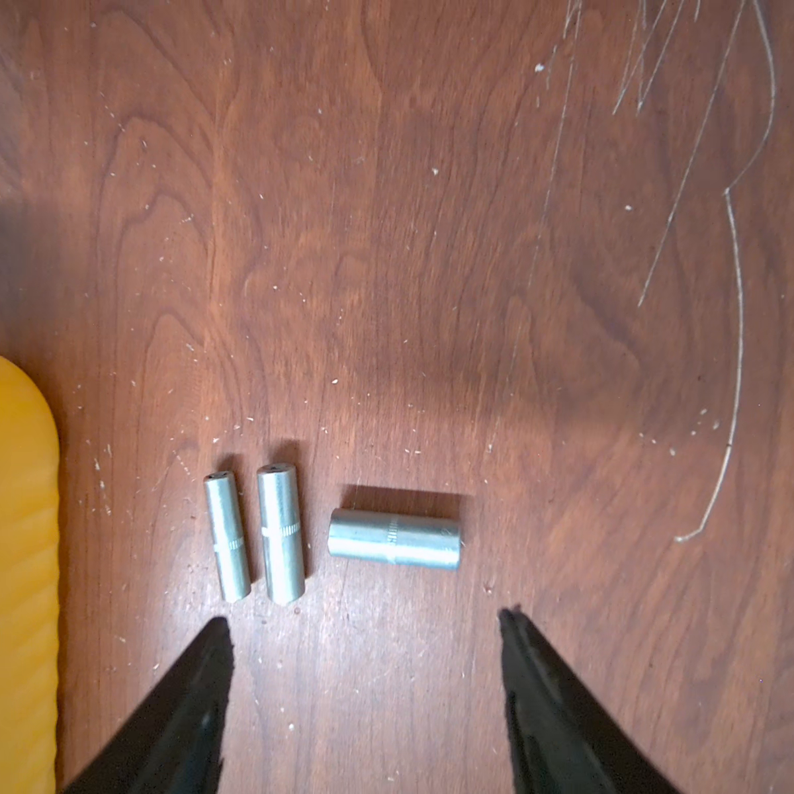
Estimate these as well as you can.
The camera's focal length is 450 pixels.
[INFO] gripper advance needed to reach the trio at pixel (x=279, y=532) (millimetres): 64
[INFO] the trio at pixel (x=279, y=532) sideways distance from gripper (millimetres): 37 to the left
